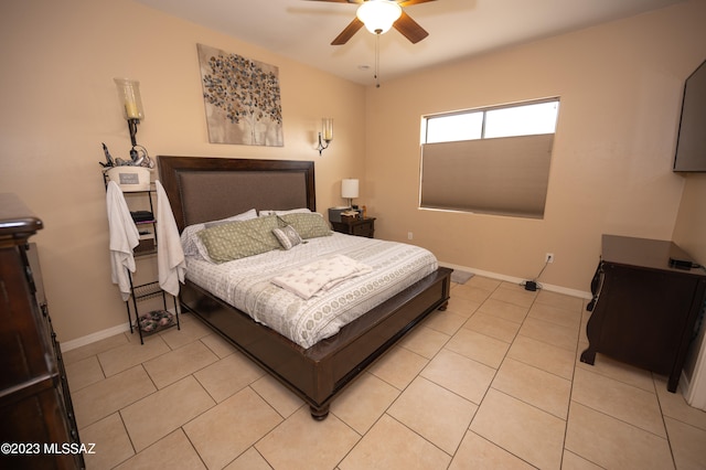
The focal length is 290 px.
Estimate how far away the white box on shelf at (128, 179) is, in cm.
221.5
